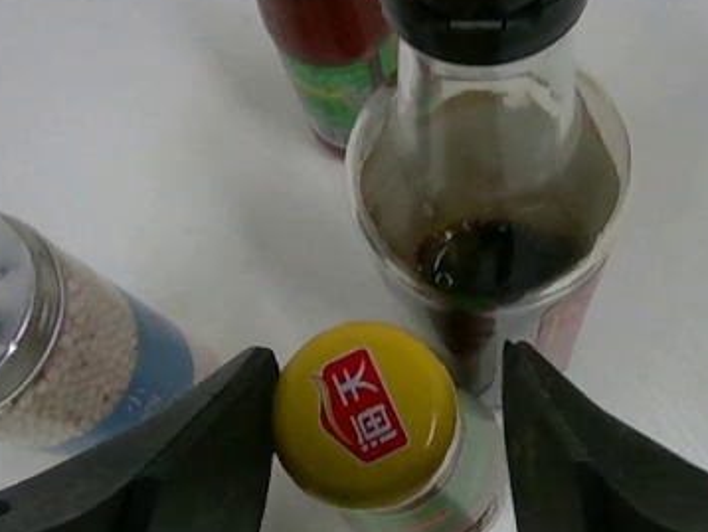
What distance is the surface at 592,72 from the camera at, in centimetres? 35.2
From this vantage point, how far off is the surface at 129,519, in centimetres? 7.7
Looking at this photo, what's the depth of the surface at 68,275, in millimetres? 216
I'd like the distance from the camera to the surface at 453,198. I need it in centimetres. 15.6
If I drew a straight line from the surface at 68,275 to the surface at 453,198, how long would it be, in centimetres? 11.5
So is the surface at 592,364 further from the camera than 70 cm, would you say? no
